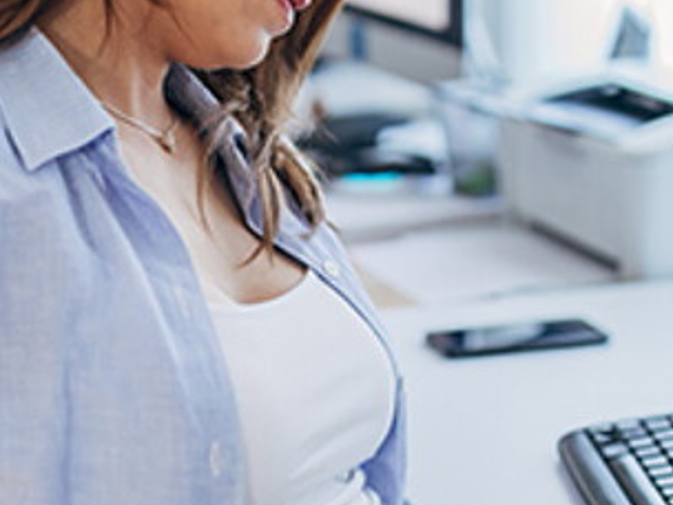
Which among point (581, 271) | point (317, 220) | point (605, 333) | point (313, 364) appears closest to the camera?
point (313, 364)

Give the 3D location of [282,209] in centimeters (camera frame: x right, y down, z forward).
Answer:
(-4, -3, 127)

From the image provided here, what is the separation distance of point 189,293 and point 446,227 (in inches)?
48.2

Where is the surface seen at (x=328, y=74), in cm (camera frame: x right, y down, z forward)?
(-1, -32, 304)

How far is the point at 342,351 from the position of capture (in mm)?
1135

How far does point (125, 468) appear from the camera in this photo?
943 mm

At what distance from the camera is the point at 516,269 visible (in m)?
1.98

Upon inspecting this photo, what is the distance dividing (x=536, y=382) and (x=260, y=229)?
380mm

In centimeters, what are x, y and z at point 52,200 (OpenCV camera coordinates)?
(-16, -3, 97)

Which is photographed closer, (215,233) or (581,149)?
(215,233)

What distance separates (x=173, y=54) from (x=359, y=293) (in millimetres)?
229

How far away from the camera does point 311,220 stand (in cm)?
130

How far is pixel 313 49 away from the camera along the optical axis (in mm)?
1353

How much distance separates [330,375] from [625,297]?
730 mm

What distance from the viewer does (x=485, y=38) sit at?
2.67 metres

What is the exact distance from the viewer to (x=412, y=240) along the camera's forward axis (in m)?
2.13

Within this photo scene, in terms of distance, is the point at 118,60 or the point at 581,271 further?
the point at 581,271

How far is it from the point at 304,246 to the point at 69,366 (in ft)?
1.09

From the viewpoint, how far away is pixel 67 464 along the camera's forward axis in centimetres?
94

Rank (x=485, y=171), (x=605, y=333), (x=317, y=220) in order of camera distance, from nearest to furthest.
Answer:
(x=317, y=220) → (x=605, y=333) → (x=485, y=171)

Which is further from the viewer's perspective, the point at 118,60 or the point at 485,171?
the point at 485,171

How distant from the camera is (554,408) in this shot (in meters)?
1.45

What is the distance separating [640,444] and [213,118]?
41 centimetres
